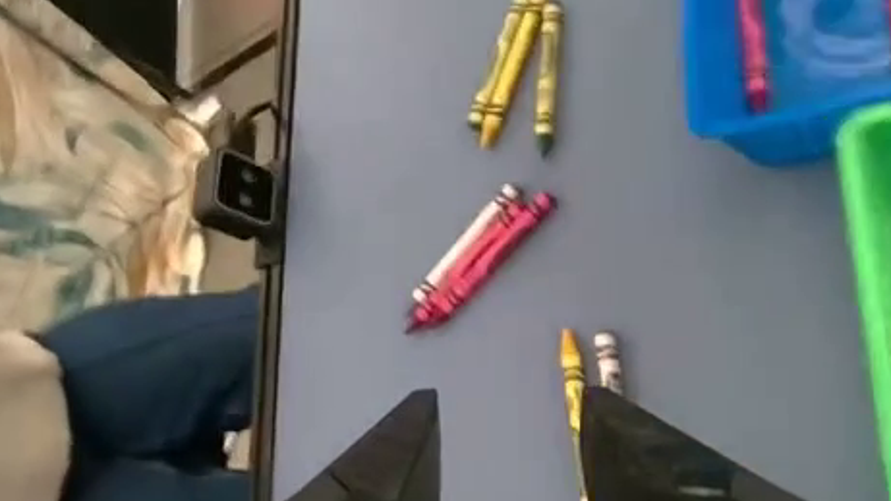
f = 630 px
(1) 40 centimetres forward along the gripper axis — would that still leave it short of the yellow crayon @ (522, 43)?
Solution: no
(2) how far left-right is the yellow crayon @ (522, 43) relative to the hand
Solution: right by 2.7 centimetres
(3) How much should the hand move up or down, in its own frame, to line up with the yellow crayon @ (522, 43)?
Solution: up by 7.2 centimetres
